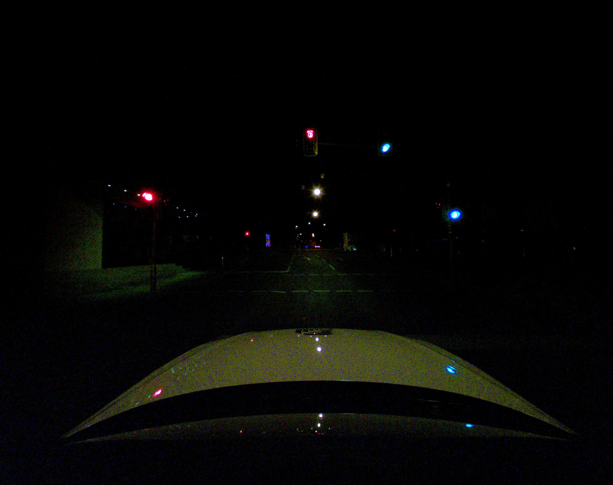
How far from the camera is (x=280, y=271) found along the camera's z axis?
492 inches

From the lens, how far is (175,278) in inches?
385

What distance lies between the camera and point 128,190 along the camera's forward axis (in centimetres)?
710

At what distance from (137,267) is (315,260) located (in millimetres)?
13257

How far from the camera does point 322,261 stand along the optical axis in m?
19.6

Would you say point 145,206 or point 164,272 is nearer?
point 145,206

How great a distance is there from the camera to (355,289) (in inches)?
298

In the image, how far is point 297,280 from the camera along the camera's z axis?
9610mm

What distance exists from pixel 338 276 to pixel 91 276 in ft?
28.3

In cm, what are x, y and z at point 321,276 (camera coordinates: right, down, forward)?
(49, 162, 1062)

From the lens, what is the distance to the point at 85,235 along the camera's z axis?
269 inches

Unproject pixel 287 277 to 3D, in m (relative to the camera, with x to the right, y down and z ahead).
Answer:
(-1.05, 1.63, 10.40)

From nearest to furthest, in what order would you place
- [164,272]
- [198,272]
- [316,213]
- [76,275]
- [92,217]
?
[76,275] → [92,217] → [164,272] → [198,272] → [316,213]

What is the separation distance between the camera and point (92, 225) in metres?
7.04

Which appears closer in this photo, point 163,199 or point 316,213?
point 163,199

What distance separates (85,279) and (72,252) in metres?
0.87

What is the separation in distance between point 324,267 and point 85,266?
1091 centimetres

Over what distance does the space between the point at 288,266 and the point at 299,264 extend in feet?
4.04

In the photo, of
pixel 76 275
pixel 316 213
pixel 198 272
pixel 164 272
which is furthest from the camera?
pixel 316 213

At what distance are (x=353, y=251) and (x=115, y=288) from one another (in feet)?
88.6

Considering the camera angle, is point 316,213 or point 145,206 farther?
point 316,213

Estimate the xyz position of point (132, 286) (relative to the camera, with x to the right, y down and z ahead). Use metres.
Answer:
(-6.24, 1.58, 8.03)

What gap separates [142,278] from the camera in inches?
355
